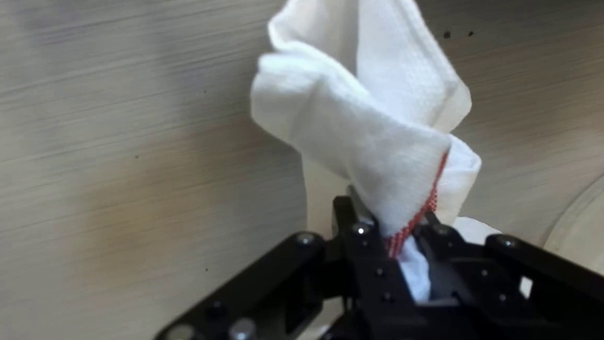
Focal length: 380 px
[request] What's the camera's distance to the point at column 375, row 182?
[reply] Estimated at 13.7 centimeters.
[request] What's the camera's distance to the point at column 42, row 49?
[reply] Estimated at 19.3 centimeters.
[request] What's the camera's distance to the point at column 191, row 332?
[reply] Estimated at 8.3 centimeters.
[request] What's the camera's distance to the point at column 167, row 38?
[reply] Estimated at 20.0 centimeters.
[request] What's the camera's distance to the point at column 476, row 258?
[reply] Estimated at 10.8 centimeters.
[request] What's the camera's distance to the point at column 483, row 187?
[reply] Estimated at 30.2 centimeters.
